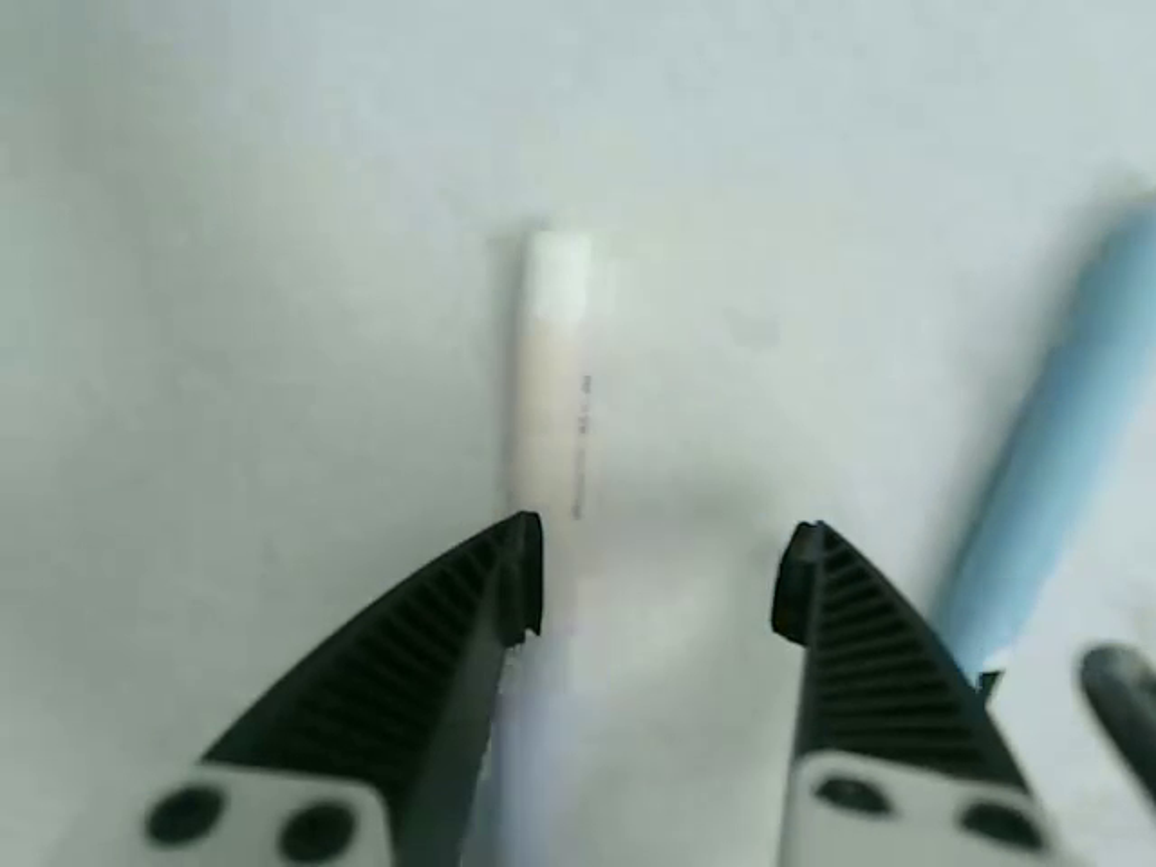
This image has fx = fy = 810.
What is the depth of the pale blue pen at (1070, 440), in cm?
13.6
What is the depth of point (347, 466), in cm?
16.3
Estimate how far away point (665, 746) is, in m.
0.166
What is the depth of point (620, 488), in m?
0.156
